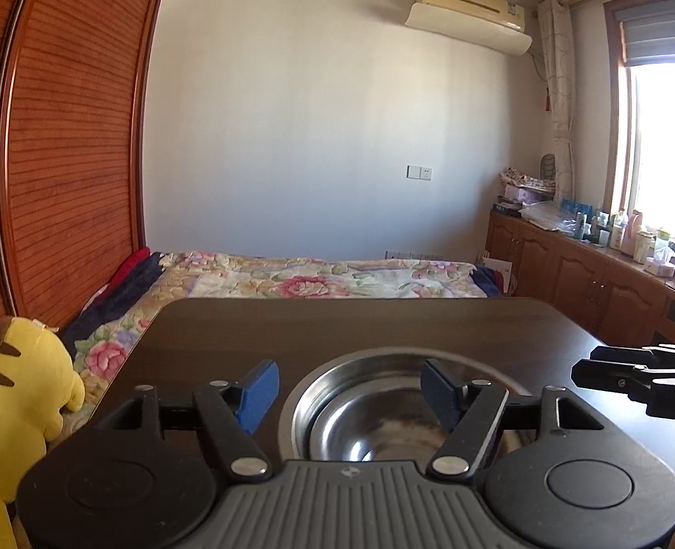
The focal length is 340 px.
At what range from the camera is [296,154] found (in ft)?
6.730

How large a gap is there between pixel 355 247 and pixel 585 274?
1.446 meters

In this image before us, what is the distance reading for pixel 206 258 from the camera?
1.407 meters

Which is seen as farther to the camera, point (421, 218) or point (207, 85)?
point (421, 218)

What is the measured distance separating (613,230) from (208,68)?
2583 mm

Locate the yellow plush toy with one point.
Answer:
[24, 401]

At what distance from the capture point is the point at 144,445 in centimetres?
6.1

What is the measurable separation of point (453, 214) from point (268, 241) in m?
1.276

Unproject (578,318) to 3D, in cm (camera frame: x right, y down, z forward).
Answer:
(119.3, 20.5, 138.2)

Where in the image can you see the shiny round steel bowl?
[386, 410]

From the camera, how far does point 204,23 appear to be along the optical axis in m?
1.676

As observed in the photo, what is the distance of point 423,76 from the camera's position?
1.940 m

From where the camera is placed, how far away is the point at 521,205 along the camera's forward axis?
195.0cm

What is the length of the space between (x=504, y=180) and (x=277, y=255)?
5.436ft

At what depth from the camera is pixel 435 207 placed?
224.5cm

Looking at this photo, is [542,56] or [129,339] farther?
[542,56]

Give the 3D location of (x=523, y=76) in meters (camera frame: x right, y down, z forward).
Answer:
(1.354, -1.494, 1.944)

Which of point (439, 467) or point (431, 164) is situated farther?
point (431, 164)

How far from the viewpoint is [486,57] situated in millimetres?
1900
